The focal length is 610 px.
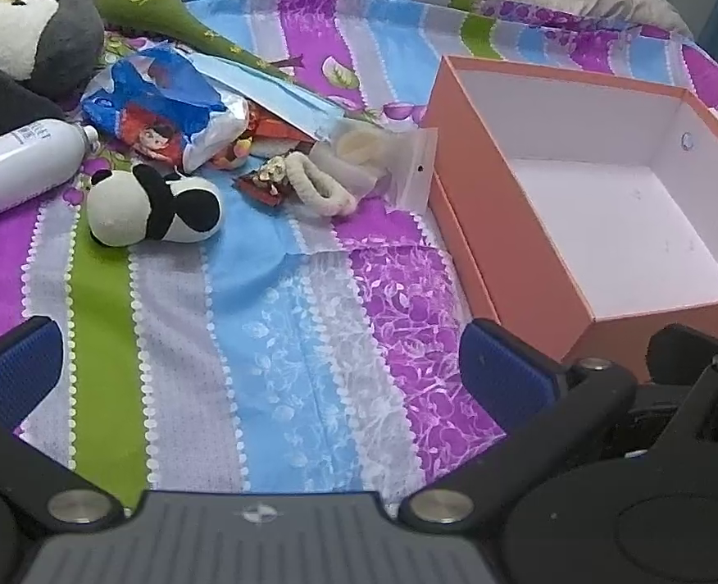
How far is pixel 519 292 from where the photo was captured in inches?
16.85

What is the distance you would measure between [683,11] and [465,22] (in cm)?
194.4

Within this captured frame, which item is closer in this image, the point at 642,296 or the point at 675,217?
the point at 642,296

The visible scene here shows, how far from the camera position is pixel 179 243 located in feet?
1.548

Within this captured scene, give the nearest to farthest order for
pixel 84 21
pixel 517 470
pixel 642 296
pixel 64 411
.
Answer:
1. pixel 517 470
2. pixel 64 411
3. pixel 84 21
4. pixel 642 296

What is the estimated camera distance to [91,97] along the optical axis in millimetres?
514

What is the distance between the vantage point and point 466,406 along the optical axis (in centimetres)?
43.0

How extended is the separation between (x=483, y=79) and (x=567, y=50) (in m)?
0.386

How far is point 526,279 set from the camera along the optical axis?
418mm

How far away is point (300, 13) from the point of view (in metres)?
0.723

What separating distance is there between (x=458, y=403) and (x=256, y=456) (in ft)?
0.481

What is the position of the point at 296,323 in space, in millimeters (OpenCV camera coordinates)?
(-46, 23, 452)

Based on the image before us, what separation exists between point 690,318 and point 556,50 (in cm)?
59.5

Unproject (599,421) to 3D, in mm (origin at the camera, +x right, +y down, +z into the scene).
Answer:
(36, 20, 87)

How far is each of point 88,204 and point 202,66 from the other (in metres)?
0.223

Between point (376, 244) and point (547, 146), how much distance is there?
26.4 cm

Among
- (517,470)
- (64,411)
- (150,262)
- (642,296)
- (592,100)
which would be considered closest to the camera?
(517,470)

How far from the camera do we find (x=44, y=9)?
0.467 metres

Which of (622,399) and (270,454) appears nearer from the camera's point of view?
(622,399)

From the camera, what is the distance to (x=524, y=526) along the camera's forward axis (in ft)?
0.207

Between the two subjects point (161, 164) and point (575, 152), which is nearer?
point (161, 164)

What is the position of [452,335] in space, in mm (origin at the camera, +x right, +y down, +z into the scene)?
(70, 33, 451)

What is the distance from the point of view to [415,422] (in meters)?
0.417
